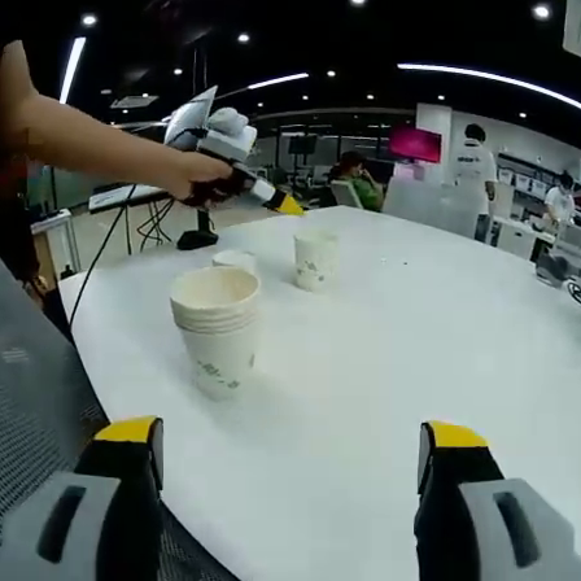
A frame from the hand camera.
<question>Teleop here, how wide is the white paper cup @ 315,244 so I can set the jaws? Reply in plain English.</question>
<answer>The estimated width of the white paper cup @ 315,244 is 6.6 centimetres.</answer>
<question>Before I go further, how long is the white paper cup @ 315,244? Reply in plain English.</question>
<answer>The longest side of the white paper cup @ 315,244 is approximately 10.3 centimetres.</answer>
